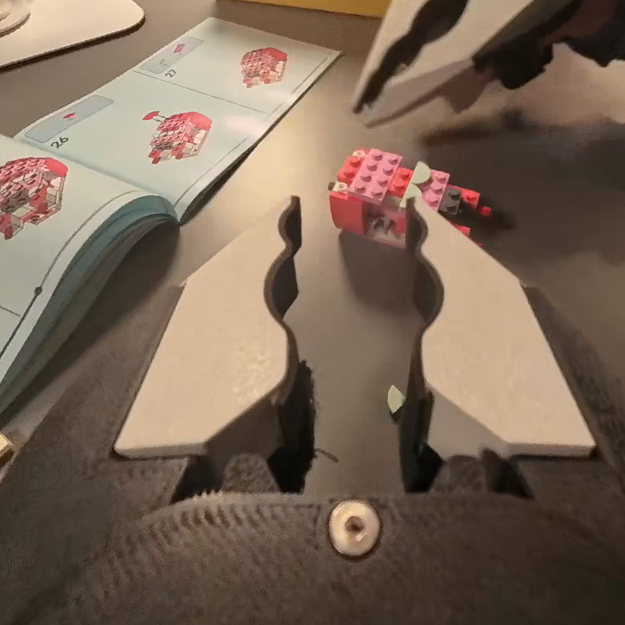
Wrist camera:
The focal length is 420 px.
1. depth of pixel x=480, y=5
Use centimetres.
17.0
2. What is the direct line distance between pixel x=383, y=60 and pixel x=428, y=384 (centimetres)?
19.2
3. Could you estimate how far pixel x=556, y=399 is from the camera (centimetres)?
6.9
4. How far is pixel x=81, y=171 located from pixel x=556, y=399 (centimetres)?
21.6
5. What depth does the camera see pixel x=81, y=171 at (centimetres)?
20.2
6. Is pixel x=428, y=384 set back farther from the camera than pixel x=384, y=578? Return a boolean.
true
7. How far is pixel x=383, y=60 from where the picture was taken (centimetres)?
19.7
8. Tell me how far it is between pixel x=384, y=578 and pixel x=303, y=384. Use centimetres.
12.8
